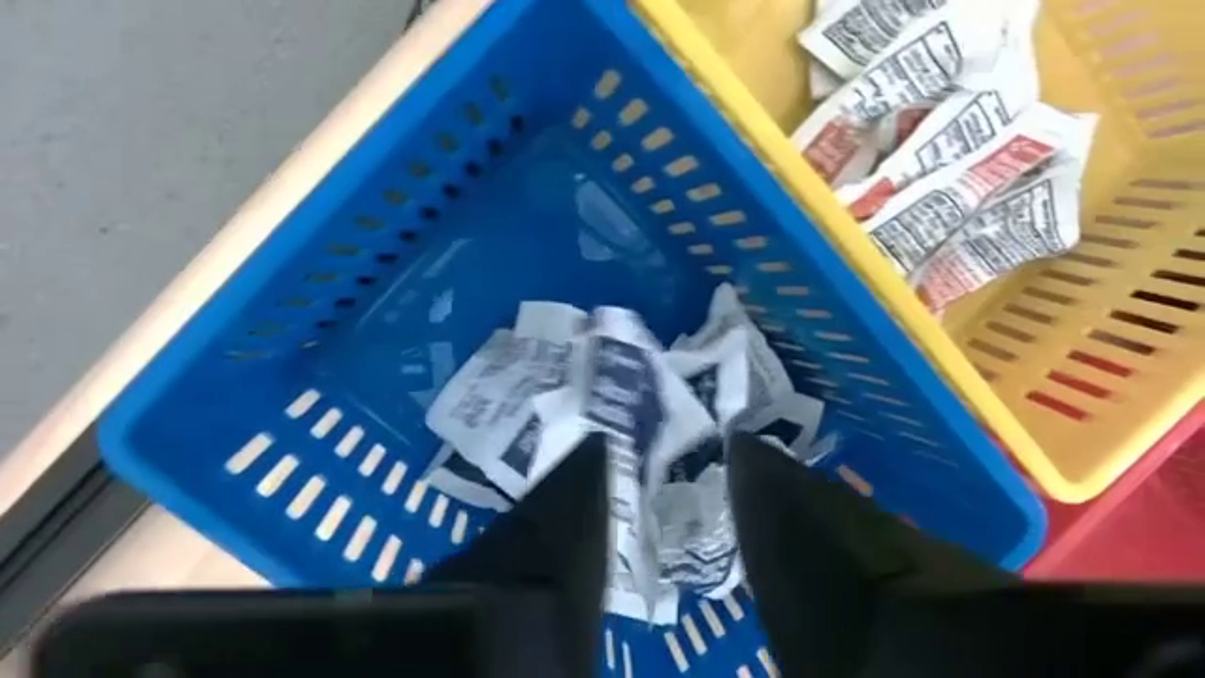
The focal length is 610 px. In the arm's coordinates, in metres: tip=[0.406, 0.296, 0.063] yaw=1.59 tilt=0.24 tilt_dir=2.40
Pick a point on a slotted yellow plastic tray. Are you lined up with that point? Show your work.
Slotted yellow plastic tray: at (1068, 349)
Where the gripper would land: (645, 425)
Gap right in the image ≈ 0.110 m
Gap up in the image ≈ 0.010 m
Image right, in the arm's axes = (cos(yaw), sin(yaw)) = (cos(1.59), sin(1.59)) = (-0.019, 1.000)
Image up, in the arm's axes = (-sin(yaw), cos(yaw)) = (-1.000, -0.019)
Move = gap right × image right + gap up × image up = 0.110 × (-0.019, 1.000) + 0.010 × (-1.000, -0.019) = (-0.012, 0.110) m
Target = tip + move = (0.406, 0.296) + (-0.012, 0.110) = (0.394, 0.406) m
Distance to move = √((-0.012)² + 0.110²) = 0.111 m
Lined up (within 0.02 m)? 0.111 ≥ 0.02, so no
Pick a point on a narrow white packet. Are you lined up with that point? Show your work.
Narrow white packet: at (1023, 228)
Where the gripper would land: (645, 425)
Gap right in the image ≈ 0.110 m
Gap up in the image ≈ 0.039 m
Image right, in the arm's axes = (cos(yaw), sin(yaw)) = (cos(1.59), sin(1.59)) = (-0.019, 1.000)
Image up, in the arm's axes = (-sin(yaw), cos(yaw)) = (-1.000, -0.019)
Move = gap right × image right + gap up × image up = 0.110 × (-0.019, 1.000) + 0.039 × (-1.000, -0.019) = (-0.041, 0.109) m
Target = tip + move = (0.406, 0.296) + (-0.041, 0.109) = (0.365, 0.405) m
Distance to move = √((-0.041)² + 0.109²) = 0.116 m
Lined up (within 0.02 m)? 0.116 ≥ 0.02, so no
